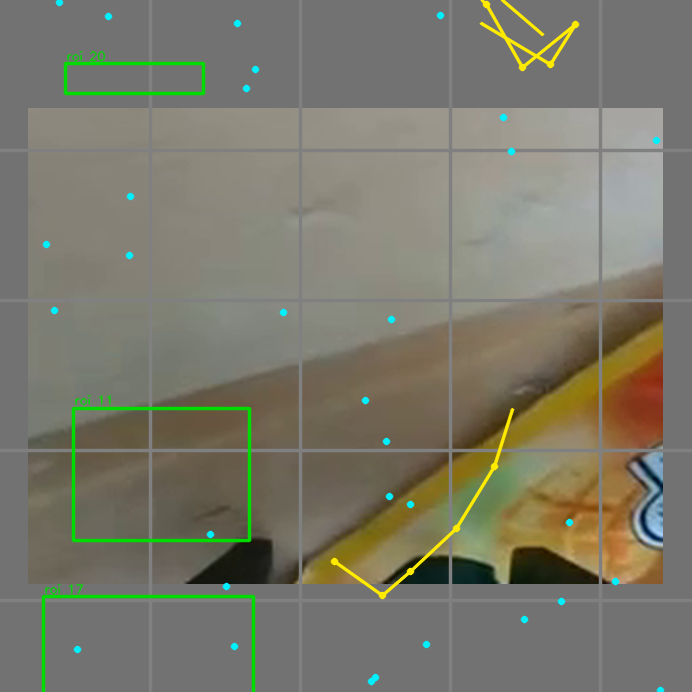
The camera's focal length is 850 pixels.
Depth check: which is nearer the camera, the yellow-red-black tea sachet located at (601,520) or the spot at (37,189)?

spot at (37,189)

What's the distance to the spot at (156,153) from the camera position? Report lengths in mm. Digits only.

75

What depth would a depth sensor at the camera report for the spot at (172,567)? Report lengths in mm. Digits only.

108

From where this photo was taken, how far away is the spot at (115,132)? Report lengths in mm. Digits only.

73

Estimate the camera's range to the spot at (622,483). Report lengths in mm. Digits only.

110

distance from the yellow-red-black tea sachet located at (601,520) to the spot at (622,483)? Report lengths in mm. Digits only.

7

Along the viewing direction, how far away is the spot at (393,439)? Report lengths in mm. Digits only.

104

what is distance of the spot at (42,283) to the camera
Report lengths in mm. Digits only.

79

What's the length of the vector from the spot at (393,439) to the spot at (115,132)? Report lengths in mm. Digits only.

50

